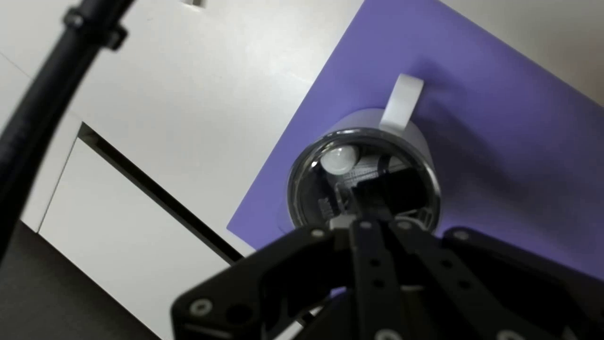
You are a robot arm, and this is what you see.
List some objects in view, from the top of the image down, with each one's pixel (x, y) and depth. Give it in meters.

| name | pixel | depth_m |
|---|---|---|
| white mug | [394, 119] | 0.187 |
| purple mat | [517, 154] | 0.251 |

